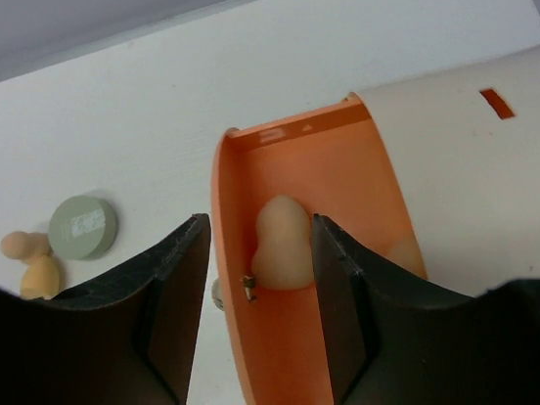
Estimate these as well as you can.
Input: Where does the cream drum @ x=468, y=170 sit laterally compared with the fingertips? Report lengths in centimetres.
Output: 8.9 cm right
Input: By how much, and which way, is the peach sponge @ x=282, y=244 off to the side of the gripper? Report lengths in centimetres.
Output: 1.3 cm right
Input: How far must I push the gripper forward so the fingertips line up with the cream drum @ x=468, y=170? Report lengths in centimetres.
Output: About 2.5 cm
